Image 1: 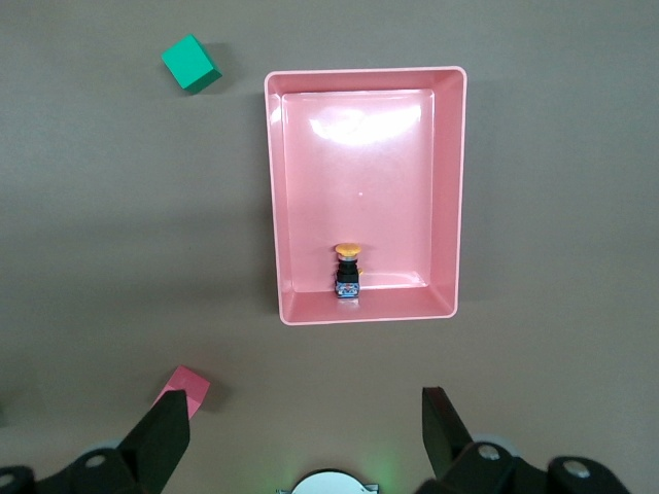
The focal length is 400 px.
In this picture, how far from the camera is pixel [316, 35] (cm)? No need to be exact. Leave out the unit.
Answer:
54
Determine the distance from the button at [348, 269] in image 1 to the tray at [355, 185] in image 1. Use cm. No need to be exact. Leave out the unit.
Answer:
12
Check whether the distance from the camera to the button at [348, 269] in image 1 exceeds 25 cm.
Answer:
yes
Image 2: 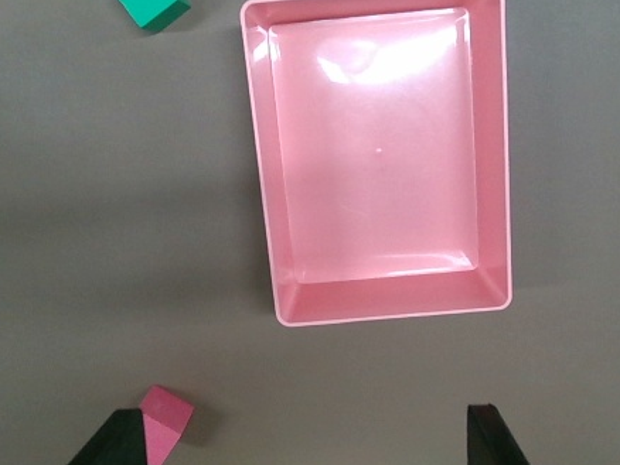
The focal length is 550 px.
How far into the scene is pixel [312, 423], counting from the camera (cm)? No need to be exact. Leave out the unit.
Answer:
71
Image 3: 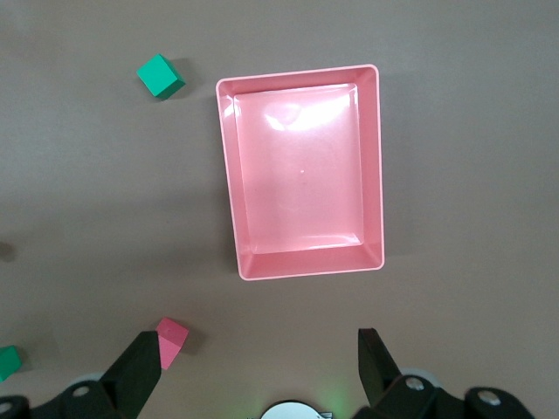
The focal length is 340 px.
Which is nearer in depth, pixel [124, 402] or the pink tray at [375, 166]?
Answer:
pixel [124, 402]
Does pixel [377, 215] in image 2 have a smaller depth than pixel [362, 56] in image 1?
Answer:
no
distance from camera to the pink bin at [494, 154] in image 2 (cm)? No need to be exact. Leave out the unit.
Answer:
54
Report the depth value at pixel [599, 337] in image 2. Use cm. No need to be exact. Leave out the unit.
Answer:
65
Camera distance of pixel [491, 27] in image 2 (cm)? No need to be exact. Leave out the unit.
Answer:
51
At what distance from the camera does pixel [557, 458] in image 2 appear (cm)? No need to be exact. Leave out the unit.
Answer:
70
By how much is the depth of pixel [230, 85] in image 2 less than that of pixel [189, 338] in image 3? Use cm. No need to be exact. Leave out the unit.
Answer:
9
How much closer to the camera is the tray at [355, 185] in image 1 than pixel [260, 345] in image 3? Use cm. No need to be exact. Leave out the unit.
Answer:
11
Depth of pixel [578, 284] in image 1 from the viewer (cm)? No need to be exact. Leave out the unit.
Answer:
64
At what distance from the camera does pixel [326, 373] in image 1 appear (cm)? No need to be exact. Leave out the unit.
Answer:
67
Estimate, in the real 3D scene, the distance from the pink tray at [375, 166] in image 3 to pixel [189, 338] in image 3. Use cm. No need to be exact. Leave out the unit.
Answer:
51
